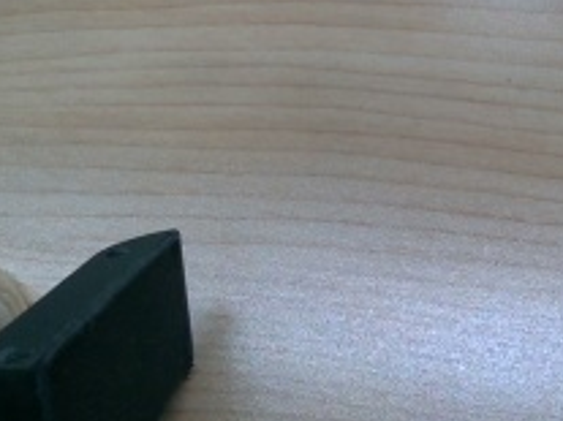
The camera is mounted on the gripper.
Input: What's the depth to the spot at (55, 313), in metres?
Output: 0.070
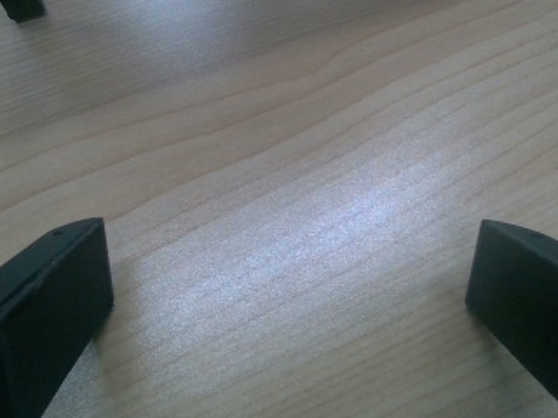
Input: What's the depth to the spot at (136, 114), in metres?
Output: 0.125
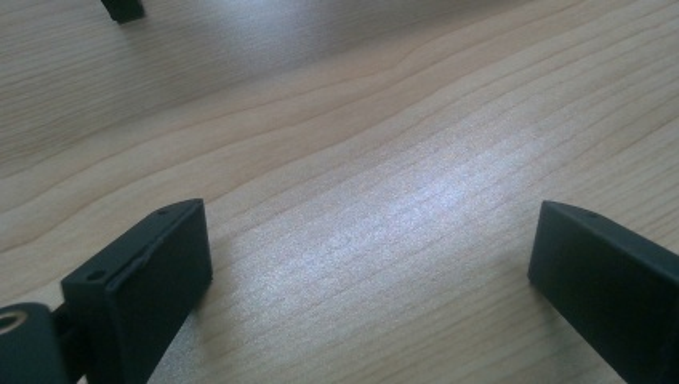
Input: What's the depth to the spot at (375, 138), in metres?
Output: 0.122
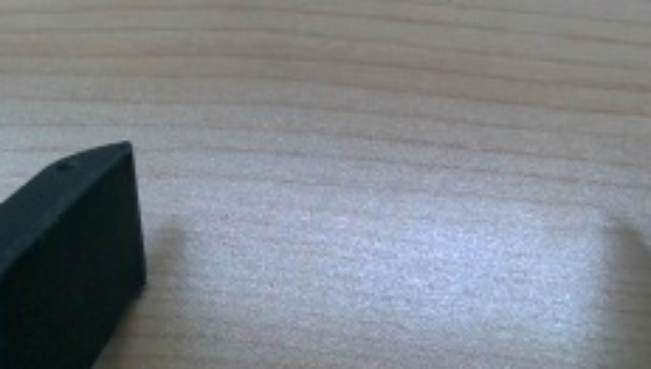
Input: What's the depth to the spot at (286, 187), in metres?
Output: 0.109
